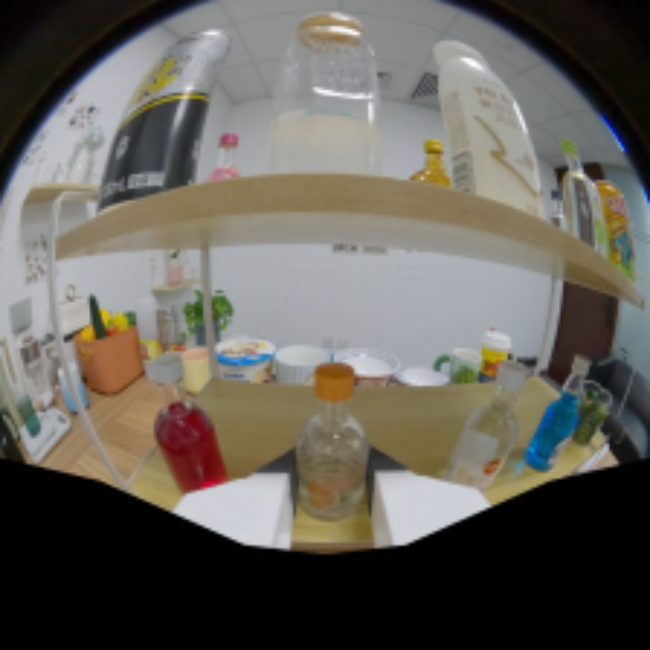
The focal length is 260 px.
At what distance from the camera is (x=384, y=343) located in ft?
6.683

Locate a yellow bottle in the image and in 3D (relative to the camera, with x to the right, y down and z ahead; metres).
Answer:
(430, 163), at (0.092, -0.141, 0.172)

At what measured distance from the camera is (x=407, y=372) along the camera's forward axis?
59.3 centimetres

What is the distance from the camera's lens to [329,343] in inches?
80.44

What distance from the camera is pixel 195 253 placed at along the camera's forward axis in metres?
1.540

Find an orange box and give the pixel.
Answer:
(108,355)

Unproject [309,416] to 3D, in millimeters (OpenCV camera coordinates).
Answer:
(-16, 87, 235)

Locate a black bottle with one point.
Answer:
[166,117]

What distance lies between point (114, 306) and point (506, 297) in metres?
2.823

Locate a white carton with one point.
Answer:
(486, 123)

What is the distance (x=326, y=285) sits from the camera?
1916 millimetres

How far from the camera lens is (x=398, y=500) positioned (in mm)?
69

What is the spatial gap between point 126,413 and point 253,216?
1.909 ft

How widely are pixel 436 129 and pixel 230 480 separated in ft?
8.257

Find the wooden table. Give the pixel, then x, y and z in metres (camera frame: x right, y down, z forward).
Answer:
(262, 413), at (-0.061, 0.085, 0.234)

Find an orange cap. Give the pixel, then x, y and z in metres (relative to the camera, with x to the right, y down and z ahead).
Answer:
[335, 384], at (0.004, 0.021, 0.090)

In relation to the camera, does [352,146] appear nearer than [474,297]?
Yes

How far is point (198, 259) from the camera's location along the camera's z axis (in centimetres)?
159.0

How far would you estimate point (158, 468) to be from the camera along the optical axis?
13.9 cm

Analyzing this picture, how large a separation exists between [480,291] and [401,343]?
33.59 inches

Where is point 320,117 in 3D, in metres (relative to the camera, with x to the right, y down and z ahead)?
(-0.002, -0.076, 0.068)

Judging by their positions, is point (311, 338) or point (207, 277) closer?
point (207, 277)
